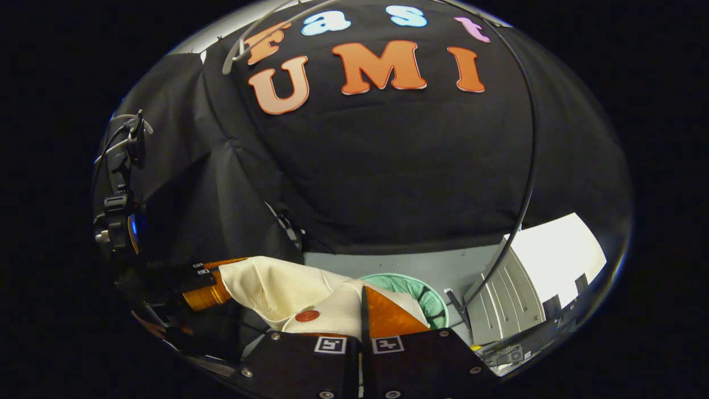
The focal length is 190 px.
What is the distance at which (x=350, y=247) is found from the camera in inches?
50.57

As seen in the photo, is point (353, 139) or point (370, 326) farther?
point (353, 139)

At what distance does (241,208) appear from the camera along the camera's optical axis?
2.997 ft

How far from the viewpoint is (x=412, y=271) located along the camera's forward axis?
1.040 m

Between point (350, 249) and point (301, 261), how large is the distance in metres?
0.406

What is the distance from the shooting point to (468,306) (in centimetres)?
62.6

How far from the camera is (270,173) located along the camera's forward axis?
98.3cm

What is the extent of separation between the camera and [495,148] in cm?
75.1

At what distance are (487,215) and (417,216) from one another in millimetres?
511

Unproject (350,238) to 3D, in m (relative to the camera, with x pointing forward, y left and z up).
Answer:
(1.237, 0.026, -0.304)

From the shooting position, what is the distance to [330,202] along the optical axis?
42.53 inches

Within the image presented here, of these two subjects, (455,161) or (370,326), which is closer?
(370,326)

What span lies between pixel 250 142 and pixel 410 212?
1038mm

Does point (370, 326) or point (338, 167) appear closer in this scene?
point (370, 326)

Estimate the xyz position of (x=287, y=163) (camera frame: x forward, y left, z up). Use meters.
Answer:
(0.956, 0.374, 0.230)

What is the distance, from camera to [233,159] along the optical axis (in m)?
0.820

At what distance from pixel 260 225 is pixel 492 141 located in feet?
4.791
